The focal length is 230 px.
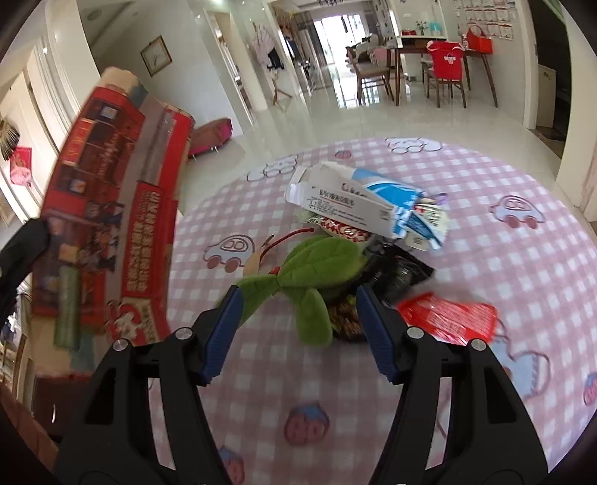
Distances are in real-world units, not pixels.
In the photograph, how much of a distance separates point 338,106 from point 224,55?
5.791ft

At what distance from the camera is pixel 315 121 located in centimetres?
242.2

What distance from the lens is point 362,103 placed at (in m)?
2.510

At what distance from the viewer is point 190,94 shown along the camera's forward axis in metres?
2.395

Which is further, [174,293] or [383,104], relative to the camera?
[383,104]

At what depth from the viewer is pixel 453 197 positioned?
18.4 cm

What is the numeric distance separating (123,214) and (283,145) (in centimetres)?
222.6

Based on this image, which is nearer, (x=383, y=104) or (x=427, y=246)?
(x=427, y=246)

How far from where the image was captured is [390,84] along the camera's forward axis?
2.250 meters

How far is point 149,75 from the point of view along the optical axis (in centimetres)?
213.5

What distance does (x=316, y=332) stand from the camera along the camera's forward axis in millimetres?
124

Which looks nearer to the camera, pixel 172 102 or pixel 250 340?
pixel 250 340

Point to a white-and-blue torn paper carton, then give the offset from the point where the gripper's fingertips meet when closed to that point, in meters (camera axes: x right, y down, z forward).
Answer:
(358, 201), offset (0.040, -0.057, 0.029)

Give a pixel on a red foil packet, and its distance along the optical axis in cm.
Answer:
(448,317), 11.2 cm

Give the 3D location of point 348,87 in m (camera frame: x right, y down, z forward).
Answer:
(0.832, -2.387, 3.273)

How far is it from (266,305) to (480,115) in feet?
9.073

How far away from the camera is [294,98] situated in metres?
3.609

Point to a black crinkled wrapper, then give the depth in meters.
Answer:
(399, 272), 0.136 meters

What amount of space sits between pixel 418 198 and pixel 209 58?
3031mm

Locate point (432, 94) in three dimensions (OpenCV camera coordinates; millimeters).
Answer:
(1772, -1803, 2287)
